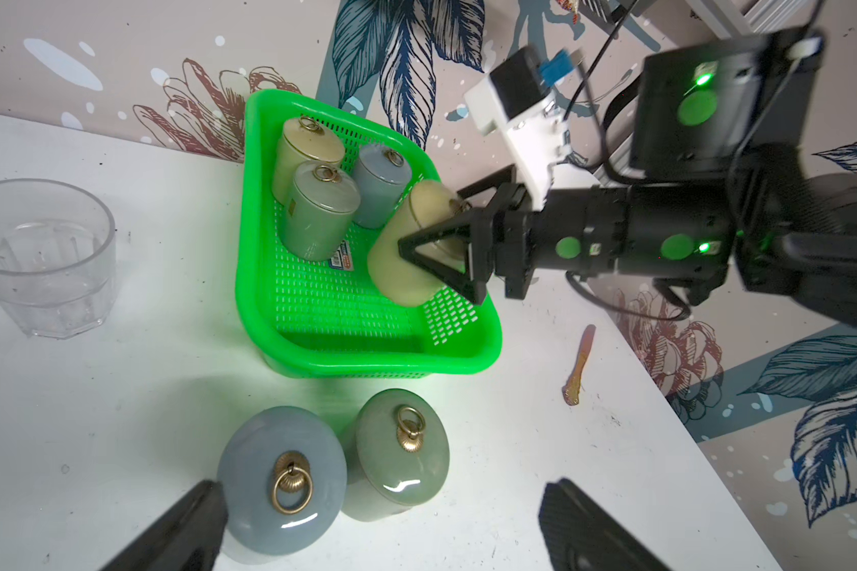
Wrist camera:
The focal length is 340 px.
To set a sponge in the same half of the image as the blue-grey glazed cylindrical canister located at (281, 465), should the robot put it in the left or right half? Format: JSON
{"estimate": "left"}

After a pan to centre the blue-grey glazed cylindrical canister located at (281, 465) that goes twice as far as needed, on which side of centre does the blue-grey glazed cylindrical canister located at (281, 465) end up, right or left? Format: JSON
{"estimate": "right"}

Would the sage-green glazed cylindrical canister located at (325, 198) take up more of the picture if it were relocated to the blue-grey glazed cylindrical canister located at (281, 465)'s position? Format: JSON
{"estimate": "yes"}

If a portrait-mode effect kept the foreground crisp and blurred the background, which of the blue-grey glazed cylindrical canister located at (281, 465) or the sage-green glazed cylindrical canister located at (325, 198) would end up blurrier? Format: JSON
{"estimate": "the sage-green glazed cylindrical canister"}

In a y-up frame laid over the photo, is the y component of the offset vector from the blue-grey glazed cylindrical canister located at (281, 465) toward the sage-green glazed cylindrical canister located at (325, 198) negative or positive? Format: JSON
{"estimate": "positive"}

